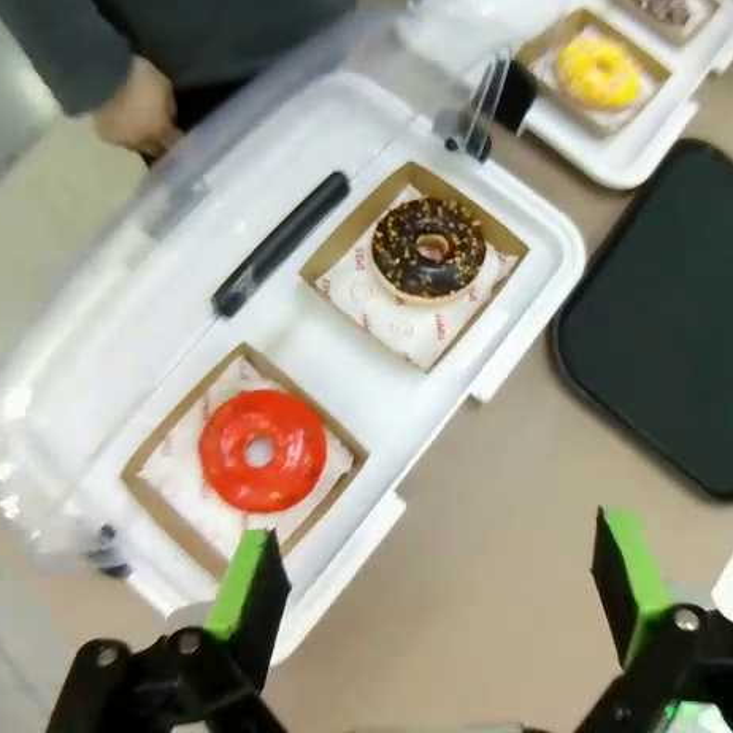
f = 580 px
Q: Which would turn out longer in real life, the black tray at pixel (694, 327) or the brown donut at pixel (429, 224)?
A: the black tray
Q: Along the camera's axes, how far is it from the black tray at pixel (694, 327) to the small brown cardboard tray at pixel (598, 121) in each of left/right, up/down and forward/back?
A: left: 79 millimetres, up: 211 millimetres, forward: 26 millimetres
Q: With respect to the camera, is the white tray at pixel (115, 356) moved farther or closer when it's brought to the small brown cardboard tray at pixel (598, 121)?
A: farther
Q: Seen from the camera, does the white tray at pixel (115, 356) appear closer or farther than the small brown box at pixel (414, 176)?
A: closer
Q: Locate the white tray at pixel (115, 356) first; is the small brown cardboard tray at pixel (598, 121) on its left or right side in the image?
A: right
